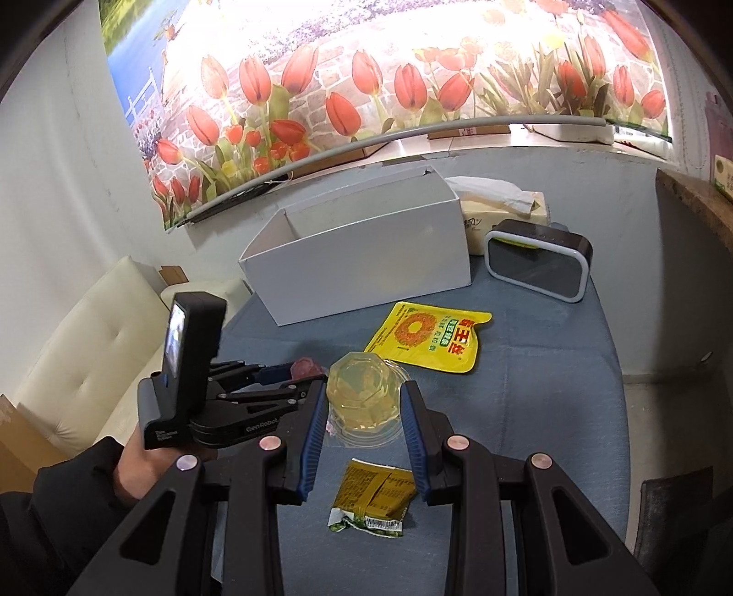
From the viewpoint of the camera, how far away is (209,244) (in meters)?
0.895

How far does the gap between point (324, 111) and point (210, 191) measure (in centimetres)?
40.3

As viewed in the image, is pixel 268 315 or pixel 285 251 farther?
pixel 268 315

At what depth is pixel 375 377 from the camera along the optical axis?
0.435 feet

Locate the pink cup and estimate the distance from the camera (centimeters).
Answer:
(305,367), 28.5 centimeters

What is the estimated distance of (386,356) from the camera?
0.977ft

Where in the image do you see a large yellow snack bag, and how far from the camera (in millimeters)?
(431, 337), 282 millimeters

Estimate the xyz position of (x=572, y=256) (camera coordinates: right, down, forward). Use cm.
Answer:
(22.3, -6.4, 23.2)

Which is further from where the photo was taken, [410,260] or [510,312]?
[410,260]

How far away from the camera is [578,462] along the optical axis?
15.0 cm

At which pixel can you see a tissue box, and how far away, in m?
(504,206), 0.314 m

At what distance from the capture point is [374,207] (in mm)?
482

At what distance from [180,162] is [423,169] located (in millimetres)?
678

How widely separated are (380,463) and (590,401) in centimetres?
19.8

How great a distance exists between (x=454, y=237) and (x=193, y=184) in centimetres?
75.1

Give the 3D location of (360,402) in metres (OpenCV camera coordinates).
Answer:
(0.000, 0.038, 0.123)

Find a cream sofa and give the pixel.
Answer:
(87,349)

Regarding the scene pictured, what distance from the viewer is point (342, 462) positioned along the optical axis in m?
0.226

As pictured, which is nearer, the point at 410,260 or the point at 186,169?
the point at 410,260

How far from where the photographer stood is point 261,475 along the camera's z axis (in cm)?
6.0

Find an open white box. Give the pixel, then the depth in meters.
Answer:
(362, 257), 0.329 meters

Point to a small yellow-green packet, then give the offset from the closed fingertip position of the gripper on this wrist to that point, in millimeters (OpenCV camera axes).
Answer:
(374, 500), offset (8, 96, 43)

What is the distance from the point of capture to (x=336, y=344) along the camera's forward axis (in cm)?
34.5
